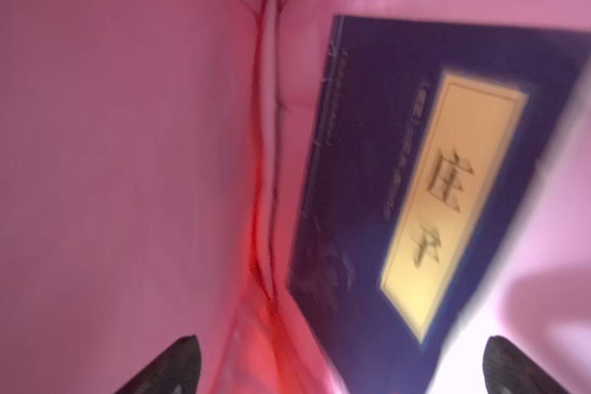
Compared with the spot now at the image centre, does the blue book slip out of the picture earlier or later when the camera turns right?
later

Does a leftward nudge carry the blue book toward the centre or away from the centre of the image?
toward the centre

